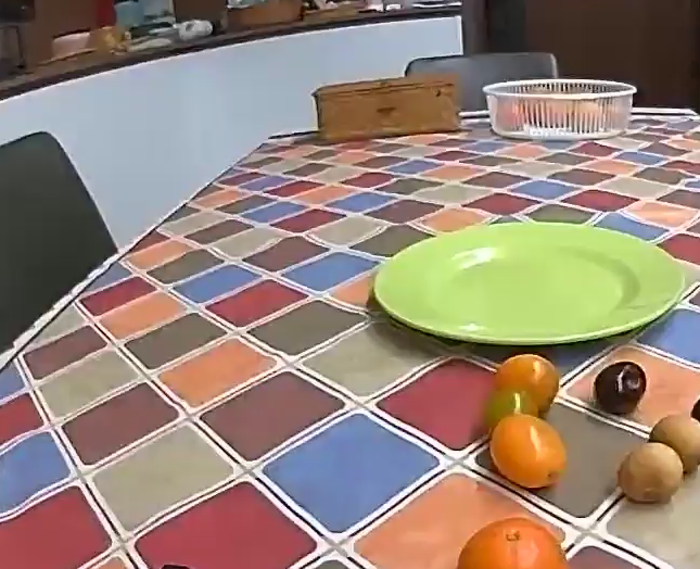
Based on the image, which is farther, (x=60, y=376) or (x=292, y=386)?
(x=60, y=376)

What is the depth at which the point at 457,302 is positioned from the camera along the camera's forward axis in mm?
469

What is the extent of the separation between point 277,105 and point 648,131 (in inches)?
56.86

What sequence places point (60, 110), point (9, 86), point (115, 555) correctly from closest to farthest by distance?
point (115, 555)
point (9, 86)
point (60, 110)

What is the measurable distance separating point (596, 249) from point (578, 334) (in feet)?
0.538

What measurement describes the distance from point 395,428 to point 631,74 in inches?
99.18

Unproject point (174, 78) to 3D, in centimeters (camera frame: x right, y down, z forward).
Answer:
(-57.1, -65.2, 200.2)

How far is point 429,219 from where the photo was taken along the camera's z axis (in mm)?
677

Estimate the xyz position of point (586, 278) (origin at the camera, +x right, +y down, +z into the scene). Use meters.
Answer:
(0.176, -0.007, 0.479)

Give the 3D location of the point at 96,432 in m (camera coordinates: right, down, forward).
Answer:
(-0.162, 0.086, 0.390)

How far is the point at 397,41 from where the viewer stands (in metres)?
2.108

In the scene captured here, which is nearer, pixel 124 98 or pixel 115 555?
pixel 115 555

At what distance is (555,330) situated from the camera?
0.391 metres

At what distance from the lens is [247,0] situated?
2.295 meters

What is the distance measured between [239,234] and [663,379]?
50.1 cm

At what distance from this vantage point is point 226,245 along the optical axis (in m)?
0.701

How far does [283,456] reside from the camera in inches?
13.24

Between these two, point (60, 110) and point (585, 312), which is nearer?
point (585, 312)

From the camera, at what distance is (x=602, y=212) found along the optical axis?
638 millimetres

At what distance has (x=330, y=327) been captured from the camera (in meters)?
0.471

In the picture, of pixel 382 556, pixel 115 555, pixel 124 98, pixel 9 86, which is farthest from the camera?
pixel 124 98

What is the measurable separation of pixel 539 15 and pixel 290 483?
2.503 meters

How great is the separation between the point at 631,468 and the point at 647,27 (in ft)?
8.485
